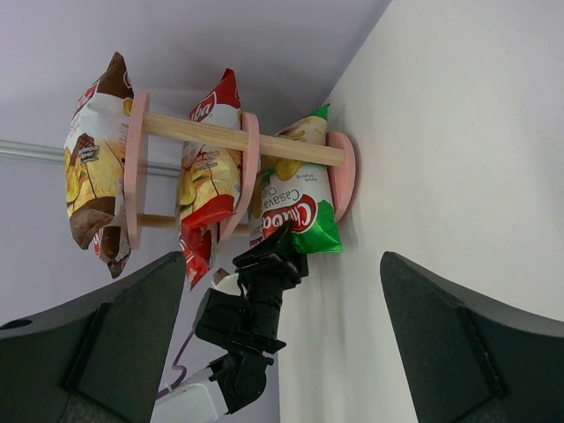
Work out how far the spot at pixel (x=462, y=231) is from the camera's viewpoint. Around 368 millimetres.
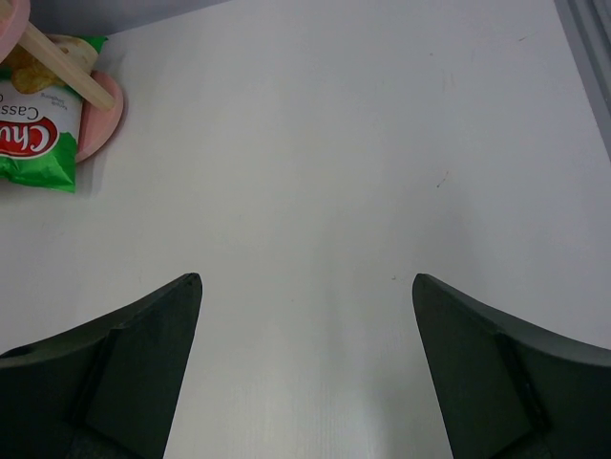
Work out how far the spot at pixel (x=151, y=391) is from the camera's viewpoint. Around 104 millimetres.
